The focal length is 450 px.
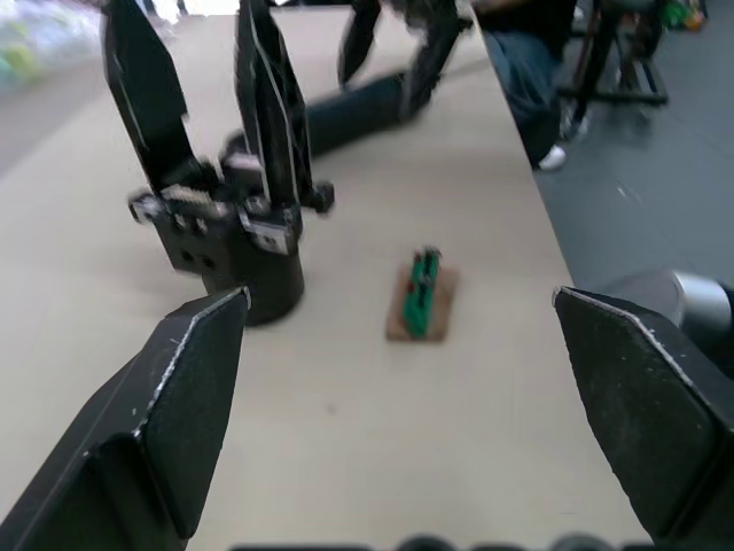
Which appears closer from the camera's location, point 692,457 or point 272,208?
point 692,457

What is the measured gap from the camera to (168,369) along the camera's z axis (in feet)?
0.21

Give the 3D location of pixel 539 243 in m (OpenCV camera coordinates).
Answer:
(0.099, -0.016, 0.256)

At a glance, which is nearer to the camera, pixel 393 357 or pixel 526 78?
pixel 393 357

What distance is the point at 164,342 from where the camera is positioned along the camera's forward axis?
0.07 meters

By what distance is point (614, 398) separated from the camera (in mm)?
78

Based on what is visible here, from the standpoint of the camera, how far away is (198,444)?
0.07 m

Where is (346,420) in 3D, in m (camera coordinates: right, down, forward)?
(-0.008, 0.060, 0.183)

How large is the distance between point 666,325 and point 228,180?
178mm

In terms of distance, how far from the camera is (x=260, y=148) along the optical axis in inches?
6.47

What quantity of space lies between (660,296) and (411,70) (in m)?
0.25

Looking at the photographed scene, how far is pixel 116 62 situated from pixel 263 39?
0.06 m

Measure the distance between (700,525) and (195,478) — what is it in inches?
2.91

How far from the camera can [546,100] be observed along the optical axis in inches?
36.90

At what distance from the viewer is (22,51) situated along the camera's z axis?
0.47 m

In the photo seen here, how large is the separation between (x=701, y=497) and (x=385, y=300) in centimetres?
17.6

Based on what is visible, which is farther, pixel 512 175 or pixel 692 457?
pixel 512 175

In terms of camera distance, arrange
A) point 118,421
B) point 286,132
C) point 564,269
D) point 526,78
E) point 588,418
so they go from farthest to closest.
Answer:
1. point 526,78
2. point 564,269
3. point 286,132
4. point 588,418
5. point 118,421

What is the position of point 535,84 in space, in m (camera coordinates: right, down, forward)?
(0.349, -0.387, 0.920)

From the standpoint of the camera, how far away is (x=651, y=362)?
0.07 meters

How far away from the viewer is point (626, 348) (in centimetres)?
7.5

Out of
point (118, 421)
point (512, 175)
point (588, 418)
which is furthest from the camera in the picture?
point (512, 175)

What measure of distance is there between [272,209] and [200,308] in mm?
102
